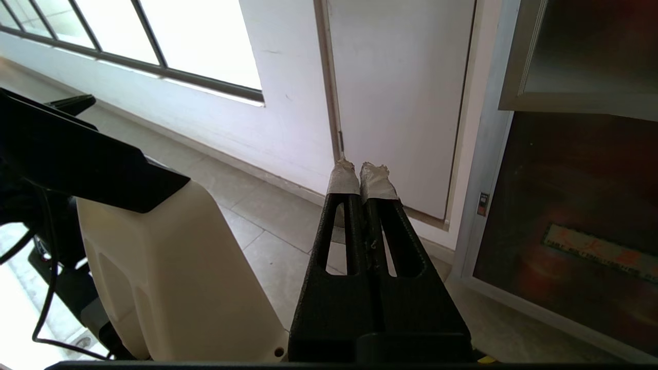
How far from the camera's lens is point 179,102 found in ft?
7.30

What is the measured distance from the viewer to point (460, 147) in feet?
3.80

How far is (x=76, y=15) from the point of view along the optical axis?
7.976 ft

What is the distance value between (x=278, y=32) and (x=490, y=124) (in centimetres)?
91.7

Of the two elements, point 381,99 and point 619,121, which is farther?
point 381,99

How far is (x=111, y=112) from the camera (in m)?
3.23

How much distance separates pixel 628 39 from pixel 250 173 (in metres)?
1.94

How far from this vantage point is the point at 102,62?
2657 millimetres

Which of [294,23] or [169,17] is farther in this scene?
[169,17]

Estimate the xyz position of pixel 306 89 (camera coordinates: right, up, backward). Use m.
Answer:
(-0.111, 0.405, -1.420)

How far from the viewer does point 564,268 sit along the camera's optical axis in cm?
92.3

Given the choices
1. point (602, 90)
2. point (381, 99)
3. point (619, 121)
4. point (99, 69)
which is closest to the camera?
point (602, 90)

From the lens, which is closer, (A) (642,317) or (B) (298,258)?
(A) (642,317)

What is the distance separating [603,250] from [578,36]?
0.62 metres

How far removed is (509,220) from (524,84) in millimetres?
535

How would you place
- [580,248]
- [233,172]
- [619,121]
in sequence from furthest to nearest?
1. [233,172]
2. [580,248]
3. [619,121]

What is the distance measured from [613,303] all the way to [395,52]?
0.97m

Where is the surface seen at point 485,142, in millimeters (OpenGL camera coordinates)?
(391, 106, -849)

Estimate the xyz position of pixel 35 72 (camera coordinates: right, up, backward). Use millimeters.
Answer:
(-3661, 1379, -4048)

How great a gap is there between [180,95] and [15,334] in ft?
4.91

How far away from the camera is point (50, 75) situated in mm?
3815

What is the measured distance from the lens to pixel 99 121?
10.194 feet

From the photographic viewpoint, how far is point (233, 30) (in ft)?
5.20
